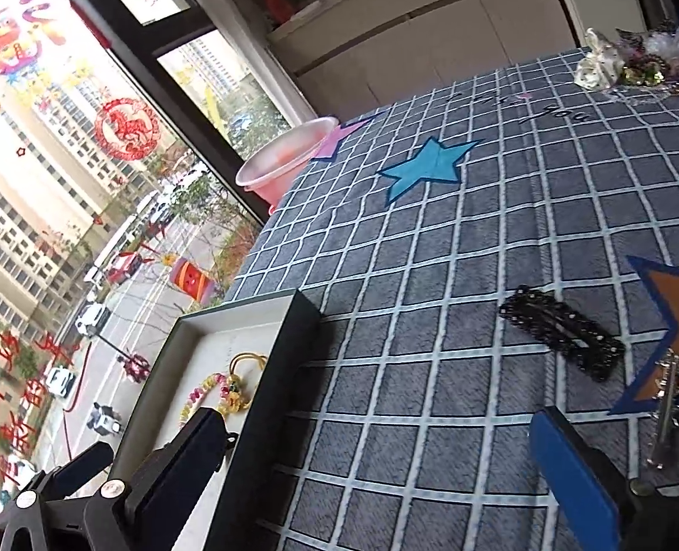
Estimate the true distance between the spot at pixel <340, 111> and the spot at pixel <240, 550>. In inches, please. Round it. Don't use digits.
Sixty-three inches.
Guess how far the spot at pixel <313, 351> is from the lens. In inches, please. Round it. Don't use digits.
Eleven inches.
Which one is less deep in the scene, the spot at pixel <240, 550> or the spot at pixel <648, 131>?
The spot at pixel <240, 550>.
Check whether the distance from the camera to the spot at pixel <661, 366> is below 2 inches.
No.
